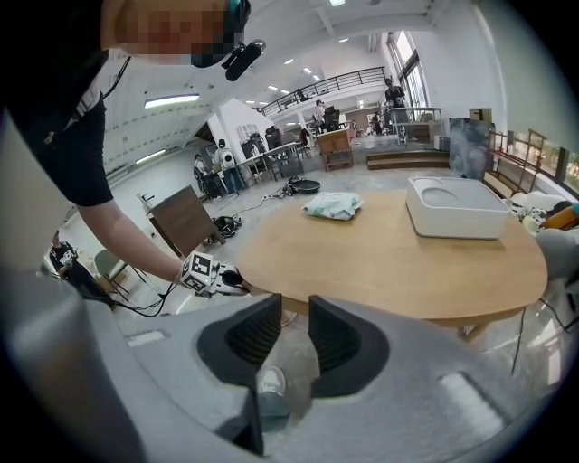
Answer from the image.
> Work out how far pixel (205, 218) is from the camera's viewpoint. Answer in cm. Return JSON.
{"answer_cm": 136}
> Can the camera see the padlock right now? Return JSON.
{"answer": false}
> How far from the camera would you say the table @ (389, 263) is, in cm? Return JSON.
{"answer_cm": 25}
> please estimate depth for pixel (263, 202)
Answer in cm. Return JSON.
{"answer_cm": 236}
